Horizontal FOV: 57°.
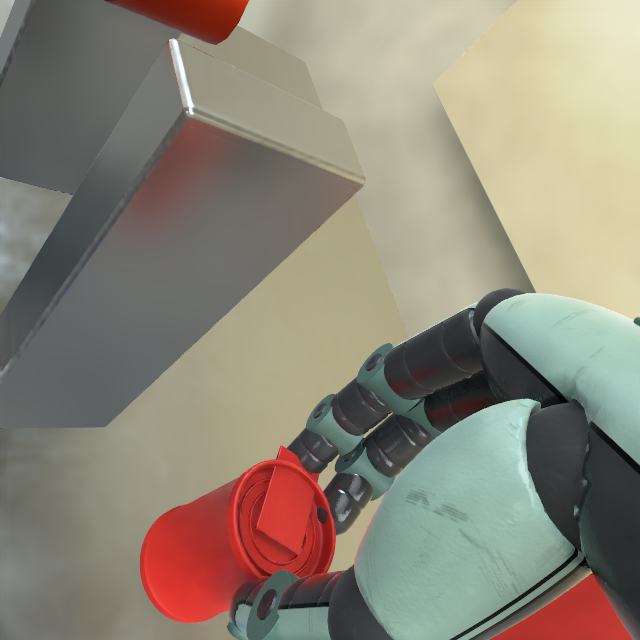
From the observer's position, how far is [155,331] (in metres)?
0.194

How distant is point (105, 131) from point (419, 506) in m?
0.258

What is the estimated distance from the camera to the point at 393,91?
3.688 feet

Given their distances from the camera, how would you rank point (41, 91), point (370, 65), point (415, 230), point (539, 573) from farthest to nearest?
point (370, 65)
point (415, 230)
point (41, 91)
point (539, 573)

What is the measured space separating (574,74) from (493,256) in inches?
10.83

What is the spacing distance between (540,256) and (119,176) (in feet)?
2.444

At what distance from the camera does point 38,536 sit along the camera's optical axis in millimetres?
274

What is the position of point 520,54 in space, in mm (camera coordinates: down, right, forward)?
(-386, 292, 855)

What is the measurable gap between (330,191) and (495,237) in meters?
0.825

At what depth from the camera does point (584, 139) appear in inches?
30.34

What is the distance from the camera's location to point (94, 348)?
0.193m

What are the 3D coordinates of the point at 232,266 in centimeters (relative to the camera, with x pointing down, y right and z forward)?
(-1.6, -2.6, 17.2)

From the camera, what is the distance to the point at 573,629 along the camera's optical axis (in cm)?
30.1

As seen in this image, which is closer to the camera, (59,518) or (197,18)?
(197,18)

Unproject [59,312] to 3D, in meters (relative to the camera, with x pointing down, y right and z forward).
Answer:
(-0.002, -0.075, 0.169)

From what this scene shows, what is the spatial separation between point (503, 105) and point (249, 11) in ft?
3.112

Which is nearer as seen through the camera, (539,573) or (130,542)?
(539,573)

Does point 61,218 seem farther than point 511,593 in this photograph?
Yes

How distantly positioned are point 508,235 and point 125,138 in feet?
2.520

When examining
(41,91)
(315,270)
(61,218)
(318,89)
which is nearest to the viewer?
(61,218)

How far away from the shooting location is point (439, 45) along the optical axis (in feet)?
3.456

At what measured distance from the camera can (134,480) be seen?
318 mm

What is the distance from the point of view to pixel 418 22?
1.097m
